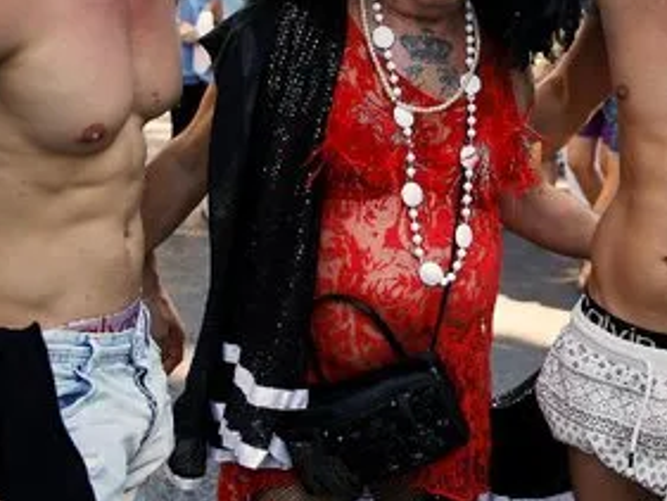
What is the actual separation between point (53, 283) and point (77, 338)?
0.09 m

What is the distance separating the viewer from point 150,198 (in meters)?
2.60

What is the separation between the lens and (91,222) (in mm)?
2185

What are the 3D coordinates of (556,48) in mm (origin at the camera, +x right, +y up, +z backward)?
(468, 423, -2784)

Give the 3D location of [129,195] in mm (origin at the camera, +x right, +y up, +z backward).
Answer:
(-339, 93, -2275)

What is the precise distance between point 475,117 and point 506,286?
455cm

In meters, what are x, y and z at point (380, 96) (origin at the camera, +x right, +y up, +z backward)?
(0.09, 0.29, -2.54)

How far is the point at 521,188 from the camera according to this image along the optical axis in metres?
2.73

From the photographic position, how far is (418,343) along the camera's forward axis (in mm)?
2611

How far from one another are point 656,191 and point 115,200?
103 centimetres

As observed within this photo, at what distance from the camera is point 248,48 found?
8.24 feet

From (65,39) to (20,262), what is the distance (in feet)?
1.16

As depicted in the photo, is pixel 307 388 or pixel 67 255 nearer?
pixel 67 255

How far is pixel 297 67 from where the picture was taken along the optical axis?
8.28 feet

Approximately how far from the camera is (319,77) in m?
2.52

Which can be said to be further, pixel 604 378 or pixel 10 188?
pixel 604 378

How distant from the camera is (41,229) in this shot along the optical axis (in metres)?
2.13

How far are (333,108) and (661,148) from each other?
0.64m

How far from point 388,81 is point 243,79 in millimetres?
274

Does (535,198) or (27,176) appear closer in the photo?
(27,176)

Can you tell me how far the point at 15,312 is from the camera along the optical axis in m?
2.14
